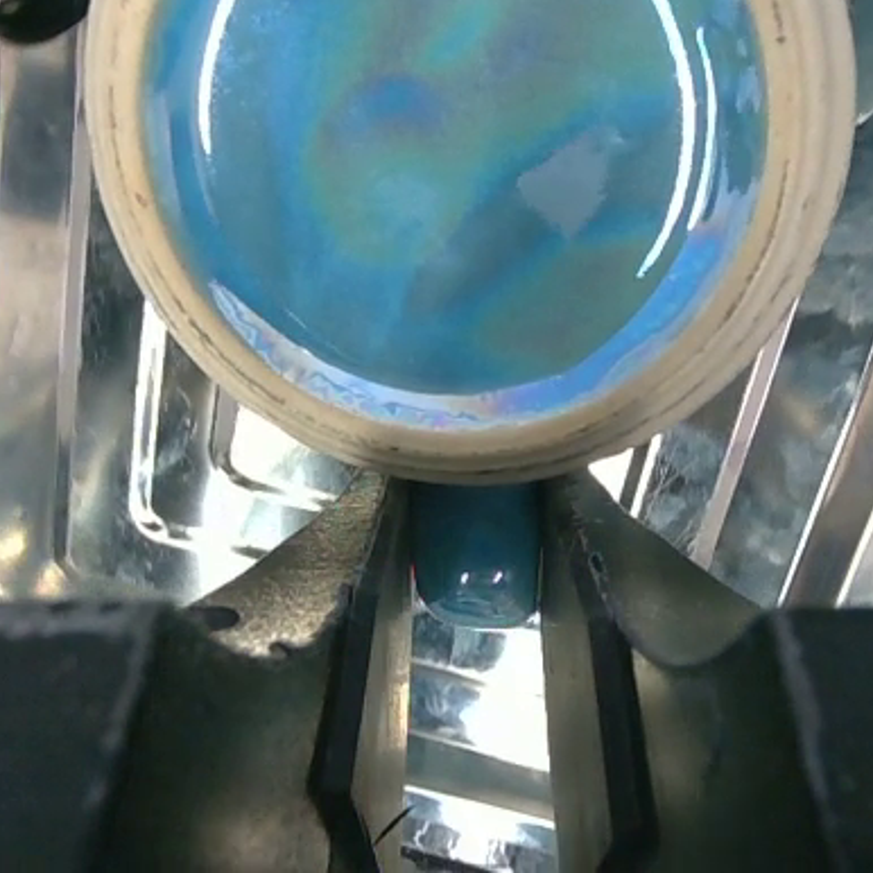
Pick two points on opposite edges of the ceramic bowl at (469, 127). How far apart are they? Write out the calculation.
Actual span: about 8.0 cm
Opposite edges: (91, 135), (851, 135)
Apparent span = 851 - 91 = 760 px
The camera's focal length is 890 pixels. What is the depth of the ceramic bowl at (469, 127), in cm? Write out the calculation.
Depth = focal length * actual span / apparent span = 890 * 8.0 / 760 = 9.4 cm
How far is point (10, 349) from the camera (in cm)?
23.4
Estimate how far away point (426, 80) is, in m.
0.091
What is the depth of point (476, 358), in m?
0.097
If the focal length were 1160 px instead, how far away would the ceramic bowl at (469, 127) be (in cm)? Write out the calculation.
Depth = focal length * actual span / apparent span = 1160 * 8.0 / 760 = 12.2 cm
